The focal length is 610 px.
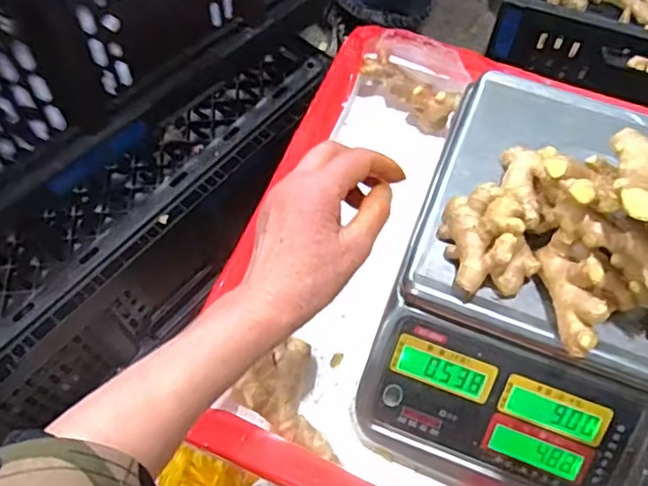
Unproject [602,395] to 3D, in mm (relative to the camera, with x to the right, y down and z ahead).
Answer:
(194, 106, 426)

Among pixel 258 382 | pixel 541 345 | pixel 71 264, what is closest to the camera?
pixel 541 345

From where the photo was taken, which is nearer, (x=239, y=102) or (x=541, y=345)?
(x=541, y=345)

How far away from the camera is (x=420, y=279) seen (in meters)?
0.441

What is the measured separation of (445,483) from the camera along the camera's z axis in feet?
1.579

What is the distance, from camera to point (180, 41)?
54.9cm

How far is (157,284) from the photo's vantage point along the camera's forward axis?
26.71 inches

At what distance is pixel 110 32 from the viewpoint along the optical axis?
484 millimetres

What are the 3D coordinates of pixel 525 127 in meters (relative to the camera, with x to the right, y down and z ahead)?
(0.164, -0.094, 0.498)

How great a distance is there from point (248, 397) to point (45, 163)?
25.9cm

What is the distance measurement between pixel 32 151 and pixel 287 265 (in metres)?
0.276

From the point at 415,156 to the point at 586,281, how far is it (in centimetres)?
27.1

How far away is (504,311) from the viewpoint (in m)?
0.430

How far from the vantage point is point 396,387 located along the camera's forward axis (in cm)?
46.3

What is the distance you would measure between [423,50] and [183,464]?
20.02 inches

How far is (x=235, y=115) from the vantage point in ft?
2.235

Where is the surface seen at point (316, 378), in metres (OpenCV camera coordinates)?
(-0.006, 0.116, 0.522)

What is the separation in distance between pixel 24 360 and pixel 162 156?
0.243m

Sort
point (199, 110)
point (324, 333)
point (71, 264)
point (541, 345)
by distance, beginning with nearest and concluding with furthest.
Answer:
point (541, 345) → point (324, 333) → point (71, 264) → point (199, 110)

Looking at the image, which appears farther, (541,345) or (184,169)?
(184,169)

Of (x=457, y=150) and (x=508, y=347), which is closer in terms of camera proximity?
(x=508, y=347)

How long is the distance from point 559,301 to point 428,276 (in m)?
0.090

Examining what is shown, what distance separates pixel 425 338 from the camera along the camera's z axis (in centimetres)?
45.1
